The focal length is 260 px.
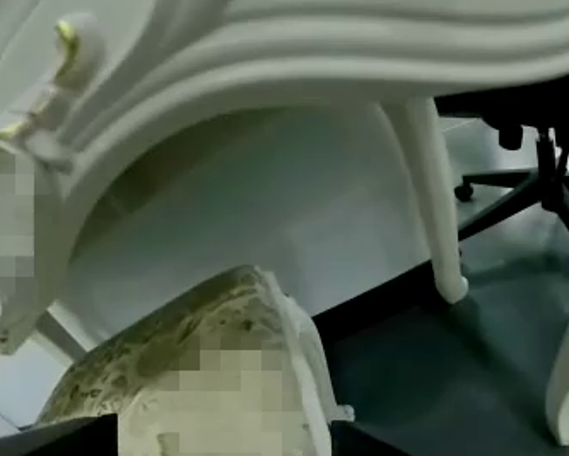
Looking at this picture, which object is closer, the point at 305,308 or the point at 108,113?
the point at 108,113

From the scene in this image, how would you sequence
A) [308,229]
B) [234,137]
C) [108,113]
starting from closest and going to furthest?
[108,113] < [234,137] < [308,229]

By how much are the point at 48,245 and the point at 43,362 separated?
899 millimetres

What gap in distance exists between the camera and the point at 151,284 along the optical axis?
53.2cm

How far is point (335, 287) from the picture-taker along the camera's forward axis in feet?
2.017

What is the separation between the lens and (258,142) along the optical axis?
0.488 meters

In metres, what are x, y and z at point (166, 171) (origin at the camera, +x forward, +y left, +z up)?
(0.467, 0.216, 0.116)

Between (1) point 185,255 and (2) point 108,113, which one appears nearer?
(2) point 108,113

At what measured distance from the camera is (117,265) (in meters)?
0.502

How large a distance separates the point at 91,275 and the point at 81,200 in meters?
0.577

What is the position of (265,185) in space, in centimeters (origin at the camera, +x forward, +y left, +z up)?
(51.6, 3.5, 8.3)

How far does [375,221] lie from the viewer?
57.7 centimetres

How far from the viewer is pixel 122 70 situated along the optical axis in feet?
0.184

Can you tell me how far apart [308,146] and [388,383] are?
1.695 ft

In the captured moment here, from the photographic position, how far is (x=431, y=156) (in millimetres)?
464

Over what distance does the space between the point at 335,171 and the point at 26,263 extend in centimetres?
51.6

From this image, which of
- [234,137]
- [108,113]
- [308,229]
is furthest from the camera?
[308,229]

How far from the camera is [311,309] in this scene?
0.624 meters

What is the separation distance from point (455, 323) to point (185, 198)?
65.9 centimetres

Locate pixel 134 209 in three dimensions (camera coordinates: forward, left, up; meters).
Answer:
(0.476, 0.298, 0.051)

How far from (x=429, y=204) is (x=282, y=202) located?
29.2 cm

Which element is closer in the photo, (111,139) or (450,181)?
(111,139)

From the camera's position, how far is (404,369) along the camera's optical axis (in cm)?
51.6
